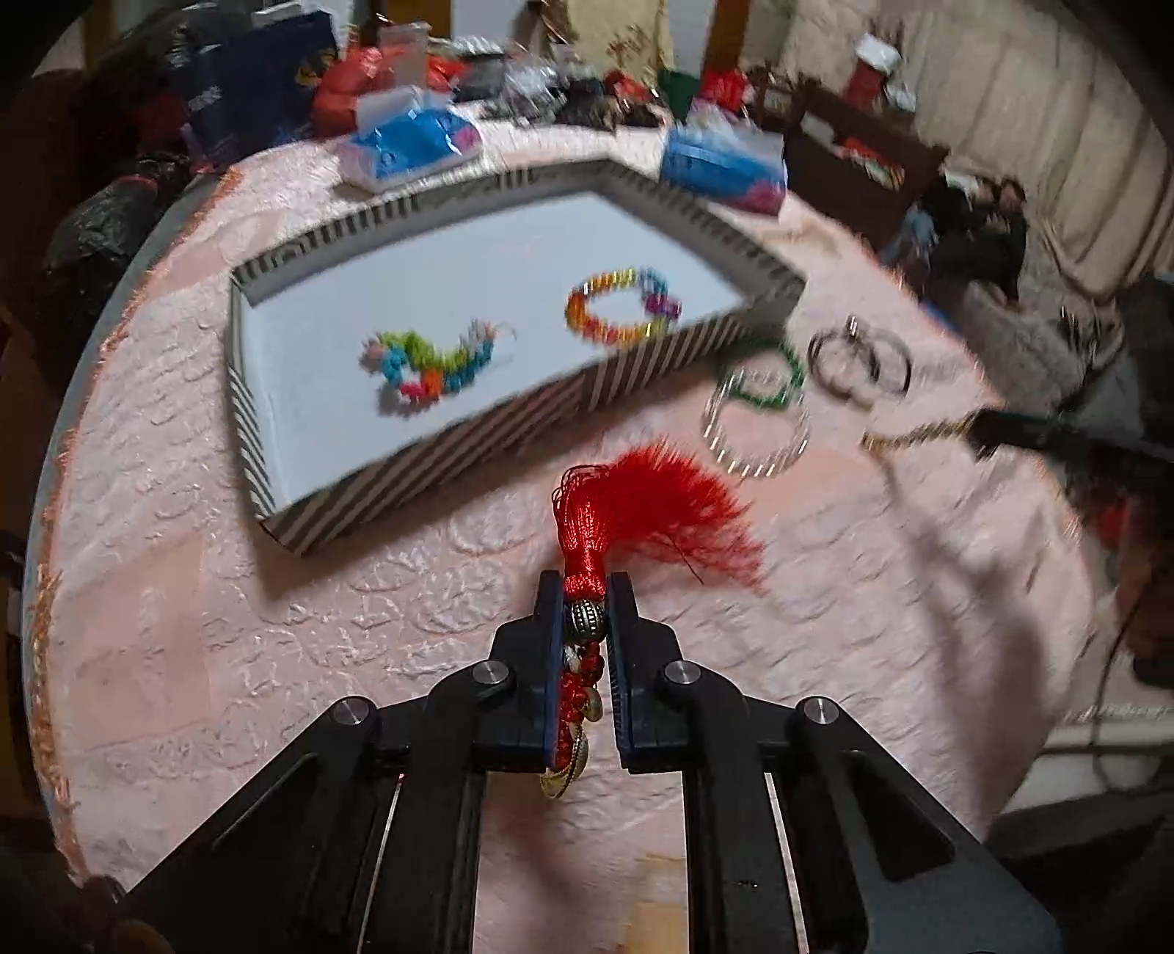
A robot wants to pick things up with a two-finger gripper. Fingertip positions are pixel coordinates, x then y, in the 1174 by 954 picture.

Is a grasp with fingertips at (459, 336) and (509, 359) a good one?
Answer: Yes

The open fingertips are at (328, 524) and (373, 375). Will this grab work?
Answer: No

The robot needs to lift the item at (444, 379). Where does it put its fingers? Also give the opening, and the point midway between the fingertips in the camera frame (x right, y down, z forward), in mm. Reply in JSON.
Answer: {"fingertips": [[373, 332], [473, 393]], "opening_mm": 81, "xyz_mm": [-86, -64, 223]}

